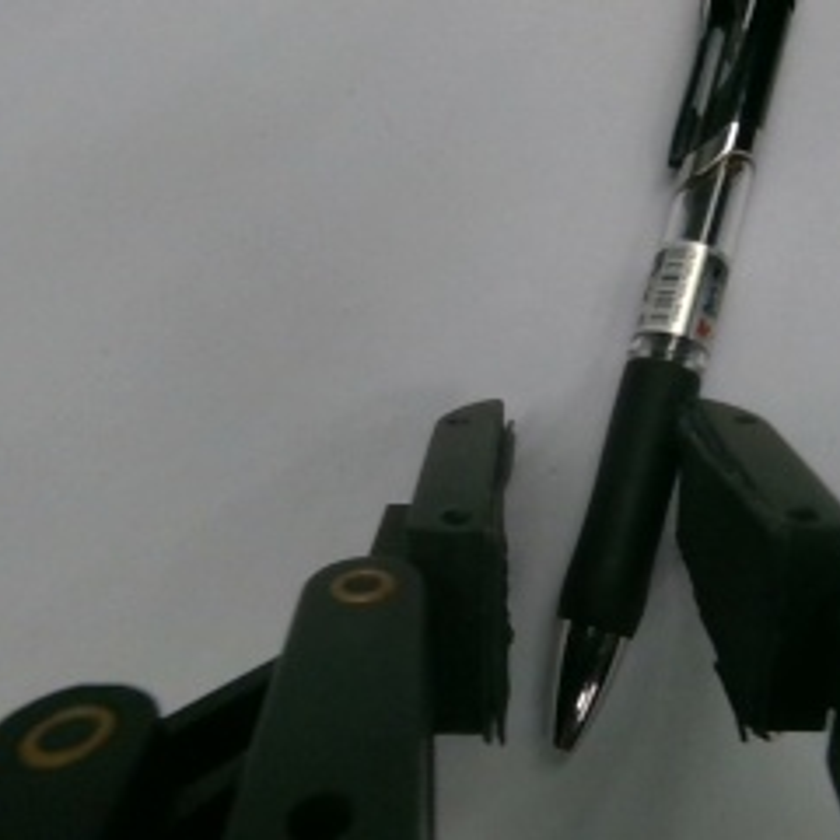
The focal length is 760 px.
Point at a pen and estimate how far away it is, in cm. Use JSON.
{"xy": [593, 610], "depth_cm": 10.4}
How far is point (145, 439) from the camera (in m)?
0.12
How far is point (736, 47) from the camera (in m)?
0.13
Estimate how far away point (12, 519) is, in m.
0.11
